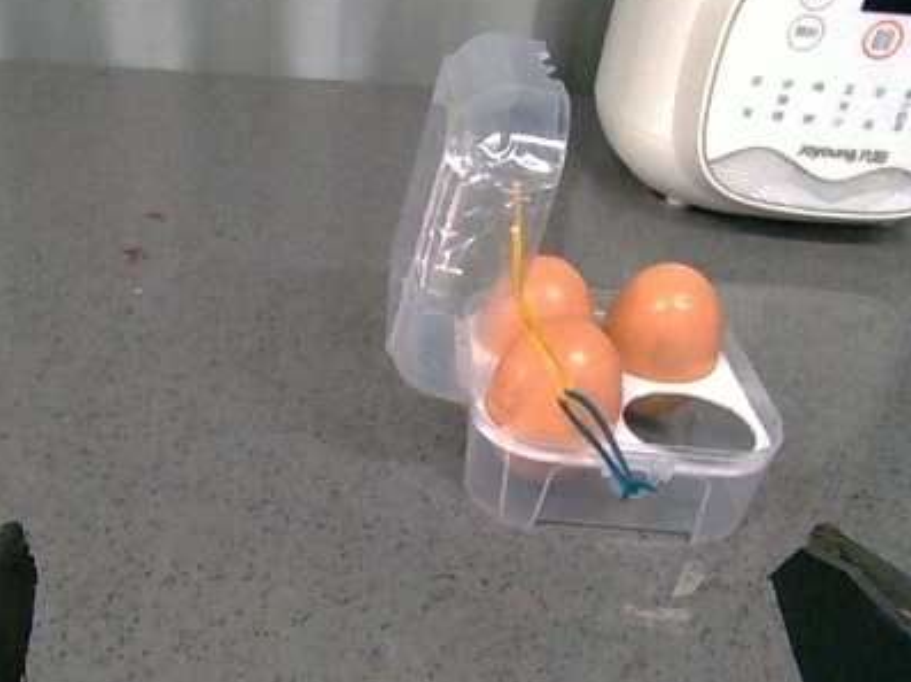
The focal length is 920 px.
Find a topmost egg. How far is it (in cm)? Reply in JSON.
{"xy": [664, 318], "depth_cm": 31.0}
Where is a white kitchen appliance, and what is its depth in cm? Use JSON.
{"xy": [827, 31], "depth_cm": 44.1}
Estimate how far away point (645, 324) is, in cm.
31.2
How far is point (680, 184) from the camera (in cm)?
51.9
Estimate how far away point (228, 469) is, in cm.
31.3
